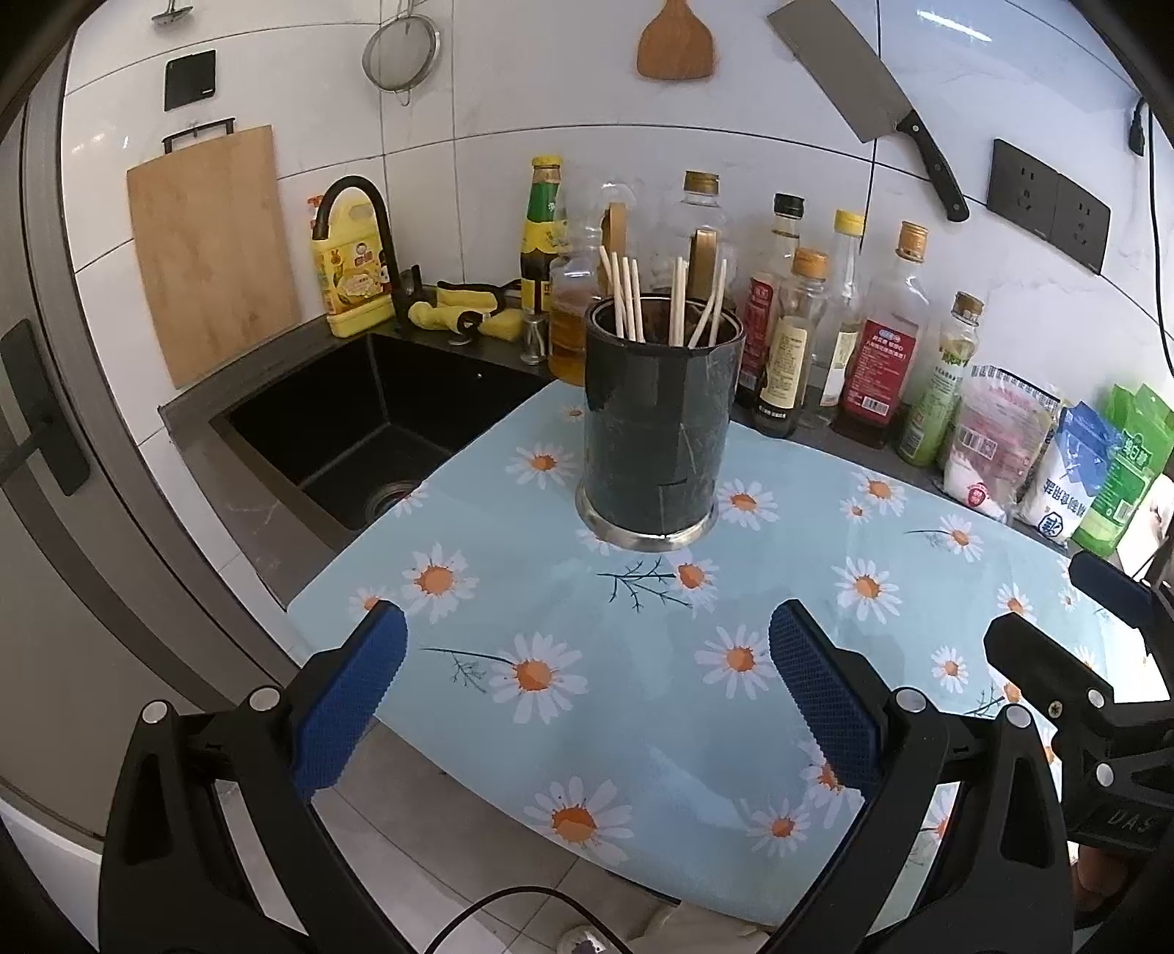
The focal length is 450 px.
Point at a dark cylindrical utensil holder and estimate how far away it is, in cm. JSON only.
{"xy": [658, 402], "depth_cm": 26.9}
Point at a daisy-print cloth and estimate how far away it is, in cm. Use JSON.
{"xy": [601, 690], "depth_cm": 25.6}
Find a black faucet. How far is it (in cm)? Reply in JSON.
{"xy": [360, 183], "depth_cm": 48.6}
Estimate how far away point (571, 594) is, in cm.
31.3
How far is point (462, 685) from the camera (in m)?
0.255
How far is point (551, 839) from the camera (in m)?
0.184
